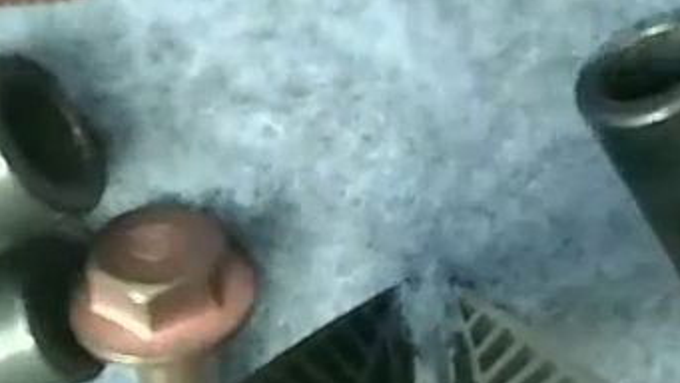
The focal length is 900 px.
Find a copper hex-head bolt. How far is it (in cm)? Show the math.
Location: (166, 292)
Opposite edges: (102, 359), (237, 250)
Apparent size = √((237 − 102)² + (359 − 250)²) = 174 px
True size ≈ 1.8 cm
Distance = focal length × true size ÷ apparent size = 900 × 1.8 ÷ 174 = 9.3 cm
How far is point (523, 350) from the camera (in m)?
0.10
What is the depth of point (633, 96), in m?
0.10
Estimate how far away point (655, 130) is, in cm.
8.8
